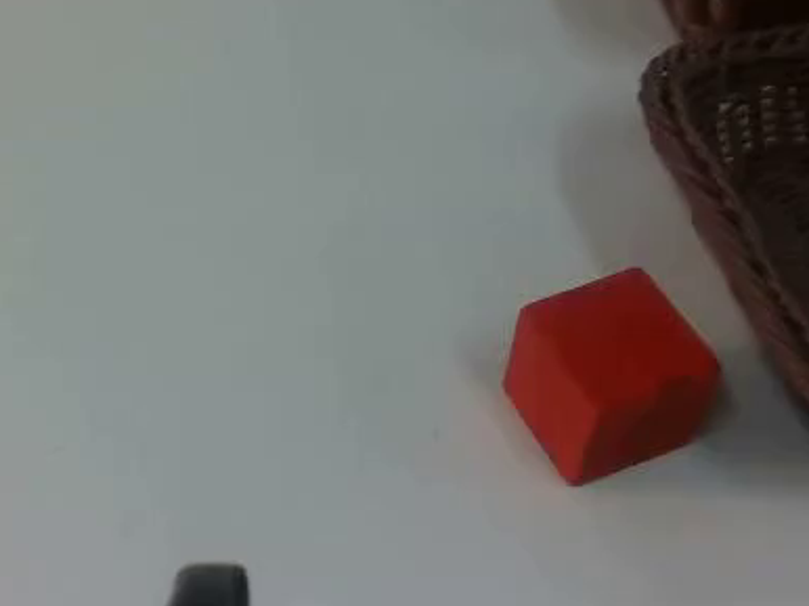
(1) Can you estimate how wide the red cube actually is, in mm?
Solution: Around 70 mm across.
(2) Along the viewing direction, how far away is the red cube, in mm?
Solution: It's roughly 428 mm from the lens.
